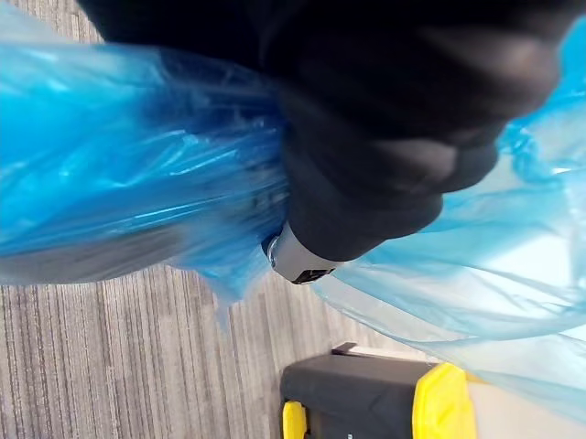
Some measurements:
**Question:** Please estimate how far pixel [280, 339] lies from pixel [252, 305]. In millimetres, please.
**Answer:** 130

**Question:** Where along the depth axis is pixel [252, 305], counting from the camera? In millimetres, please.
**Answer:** 727

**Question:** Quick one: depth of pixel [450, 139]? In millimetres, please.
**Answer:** 63

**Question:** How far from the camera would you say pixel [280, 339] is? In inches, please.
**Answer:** 29.9

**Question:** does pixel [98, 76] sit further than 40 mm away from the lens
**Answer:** yes

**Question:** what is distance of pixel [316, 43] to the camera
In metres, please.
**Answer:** 0.052

